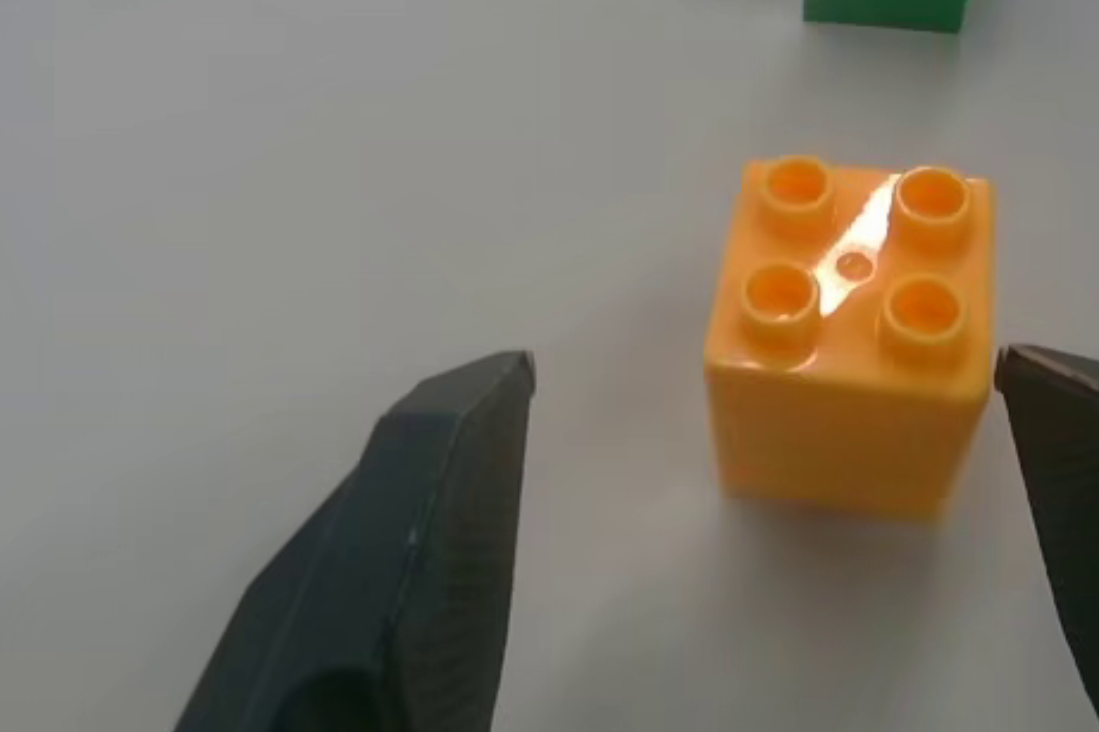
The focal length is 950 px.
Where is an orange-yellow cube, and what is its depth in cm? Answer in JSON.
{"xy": [847, 354], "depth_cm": 9.9}
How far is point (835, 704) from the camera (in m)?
0.11
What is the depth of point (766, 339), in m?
0.10
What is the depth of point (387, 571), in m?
0.06
